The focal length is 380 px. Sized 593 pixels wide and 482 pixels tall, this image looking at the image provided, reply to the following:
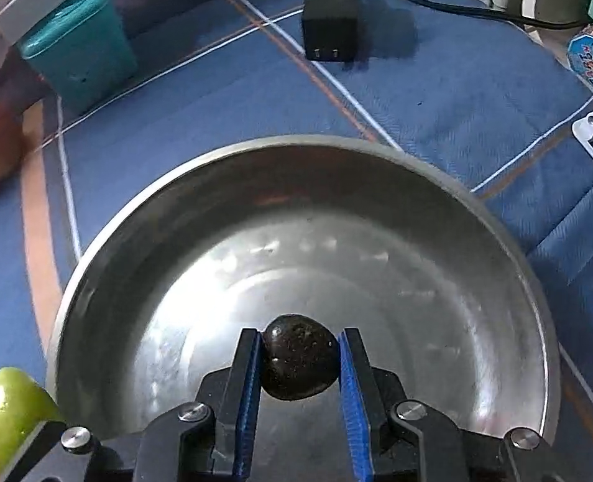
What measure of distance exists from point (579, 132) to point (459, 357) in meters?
0.185

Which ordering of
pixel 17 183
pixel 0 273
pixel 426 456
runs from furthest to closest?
pixel 17 183
pixel 0 273
pixel 426 456

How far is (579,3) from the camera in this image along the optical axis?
0.244m

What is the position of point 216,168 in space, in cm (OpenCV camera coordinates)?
(-4.1, -3.7, 19.1)

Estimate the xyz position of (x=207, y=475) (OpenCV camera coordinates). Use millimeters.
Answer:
(-17, 46, 63)

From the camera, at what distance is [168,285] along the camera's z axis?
19.8 centimetres

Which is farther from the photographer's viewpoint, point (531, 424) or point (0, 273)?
point (0, 273)

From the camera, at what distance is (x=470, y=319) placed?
6.54 inches

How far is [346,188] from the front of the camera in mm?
193

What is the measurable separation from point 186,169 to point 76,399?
0.131 meters

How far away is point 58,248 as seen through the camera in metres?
0.218

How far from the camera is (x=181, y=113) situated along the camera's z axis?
25.3 centimetres

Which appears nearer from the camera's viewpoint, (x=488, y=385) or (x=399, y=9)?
(x=488, y=385)

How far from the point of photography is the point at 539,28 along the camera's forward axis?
0.842 feet

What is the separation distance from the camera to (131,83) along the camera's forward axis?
280 mm

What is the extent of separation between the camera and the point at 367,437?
2.82 inches

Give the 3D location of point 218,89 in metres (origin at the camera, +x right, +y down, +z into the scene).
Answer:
(-0.057, -0.110, 0.259)

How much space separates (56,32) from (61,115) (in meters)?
0.089

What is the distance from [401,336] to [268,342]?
0.088 metres

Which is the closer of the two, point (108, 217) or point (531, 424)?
point (531, 424)

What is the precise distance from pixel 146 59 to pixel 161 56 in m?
0.015

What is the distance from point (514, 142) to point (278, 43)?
19.2 cm

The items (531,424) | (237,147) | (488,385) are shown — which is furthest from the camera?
(237,147)
